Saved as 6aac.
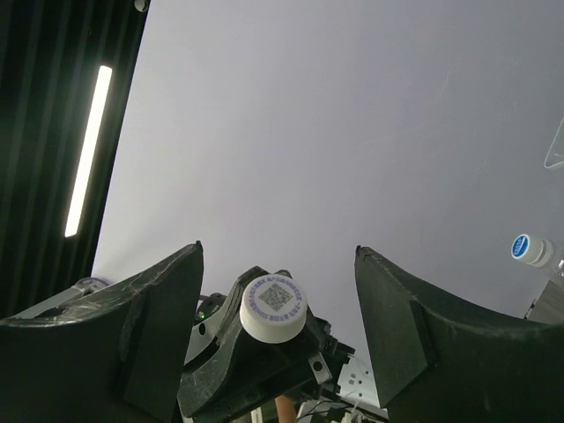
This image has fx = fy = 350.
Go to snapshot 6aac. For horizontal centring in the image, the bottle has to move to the left.
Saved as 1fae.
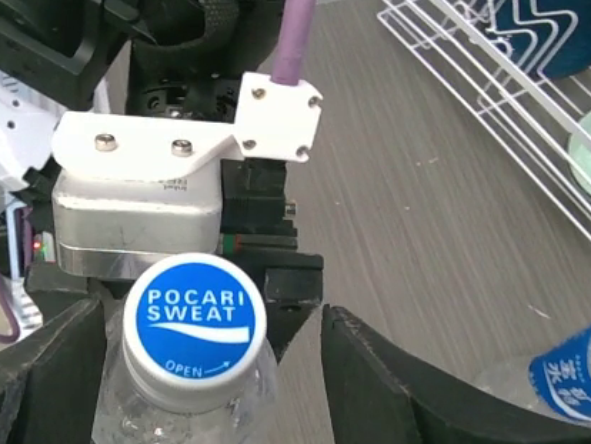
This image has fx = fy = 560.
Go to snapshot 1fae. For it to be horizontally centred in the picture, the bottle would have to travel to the right.
